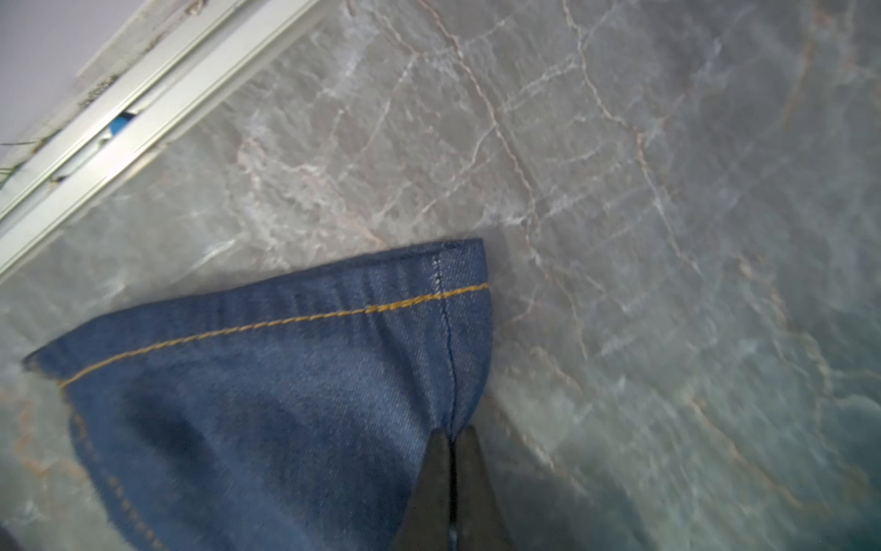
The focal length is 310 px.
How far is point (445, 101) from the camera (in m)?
0.096
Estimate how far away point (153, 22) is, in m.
0.138
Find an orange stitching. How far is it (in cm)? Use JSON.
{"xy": [414, 301], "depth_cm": 10.3}
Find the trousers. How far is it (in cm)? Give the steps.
Position in the image: (261, 402)
Opposite edges: (86, 467), (486, 378)
Size in the image = sqrt((486 - 86)**2 + (467 - 378)**2) = 410 px
Real size ~ 14.6 cm
Depth = focal length * real size / size in the image = 310 * 14.6 / 410 = 11.0 cm
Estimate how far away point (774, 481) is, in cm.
11.0
